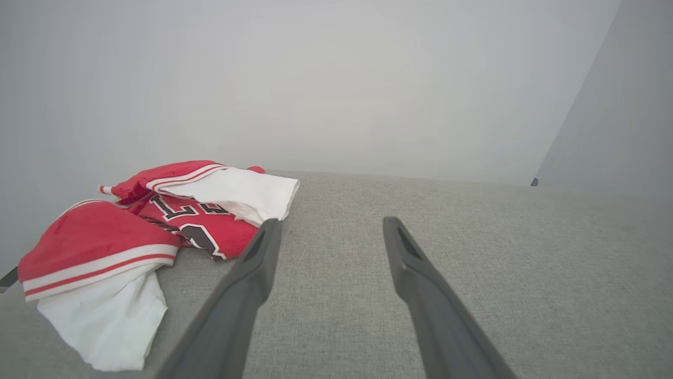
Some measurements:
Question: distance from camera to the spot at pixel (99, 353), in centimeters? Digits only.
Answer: 17.7

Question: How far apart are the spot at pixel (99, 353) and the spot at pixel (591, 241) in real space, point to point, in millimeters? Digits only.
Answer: 499

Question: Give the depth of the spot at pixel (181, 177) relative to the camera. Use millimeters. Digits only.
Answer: 277

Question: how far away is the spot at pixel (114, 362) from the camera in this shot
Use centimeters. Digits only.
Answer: 17.4

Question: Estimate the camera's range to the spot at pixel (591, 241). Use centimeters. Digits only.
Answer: 29.9

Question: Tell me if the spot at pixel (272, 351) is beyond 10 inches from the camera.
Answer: no

